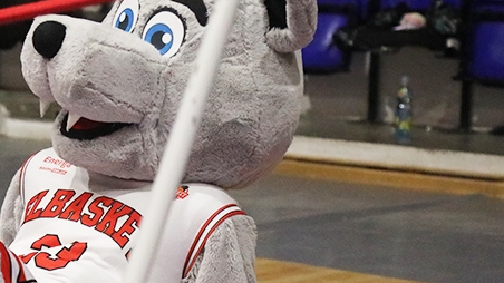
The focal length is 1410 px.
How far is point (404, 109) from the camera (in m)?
6.469
